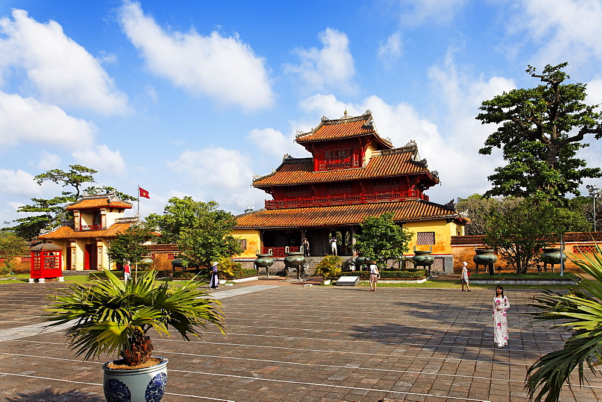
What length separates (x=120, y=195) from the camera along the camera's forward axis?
48.6 meters

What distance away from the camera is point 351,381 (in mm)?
6512

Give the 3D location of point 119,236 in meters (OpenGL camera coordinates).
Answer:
(-13.24, -2.57, -31.80)

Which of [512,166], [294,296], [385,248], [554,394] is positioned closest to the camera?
[554,394]

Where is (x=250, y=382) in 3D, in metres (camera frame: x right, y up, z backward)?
(-0.77, -2.75, -6.60)

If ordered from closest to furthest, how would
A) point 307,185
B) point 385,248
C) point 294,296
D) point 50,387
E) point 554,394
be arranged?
point 554,394
point 50,387
point 294,296
point 385,248
point 307,185

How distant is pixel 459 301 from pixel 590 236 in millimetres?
17127

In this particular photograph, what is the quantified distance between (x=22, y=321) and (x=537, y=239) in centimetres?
2227

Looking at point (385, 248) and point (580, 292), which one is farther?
point (385, 248)

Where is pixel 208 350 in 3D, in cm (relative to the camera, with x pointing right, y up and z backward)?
(-186, -301, -878)

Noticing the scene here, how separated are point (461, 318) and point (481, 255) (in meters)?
12.9

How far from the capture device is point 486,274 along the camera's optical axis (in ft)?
78.6

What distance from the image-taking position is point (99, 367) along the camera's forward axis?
7.58 m

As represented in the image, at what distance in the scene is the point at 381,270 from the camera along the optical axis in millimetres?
24406

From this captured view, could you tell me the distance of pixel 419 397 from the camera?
5770mm

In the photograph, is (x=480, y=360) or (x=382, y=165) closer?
(x=480, y=360)

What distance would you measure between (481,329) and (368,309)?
4.44m

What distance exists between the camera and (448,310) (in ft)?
44.2

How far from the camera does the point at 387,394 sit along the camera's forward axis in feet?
19.3

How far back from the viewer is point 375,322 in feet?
38.3

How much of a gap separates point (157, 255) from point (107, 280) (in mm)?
33727

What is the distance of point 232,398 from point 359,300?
1112 centimetres

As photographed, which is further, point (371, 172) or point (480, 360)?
point (371, 172)
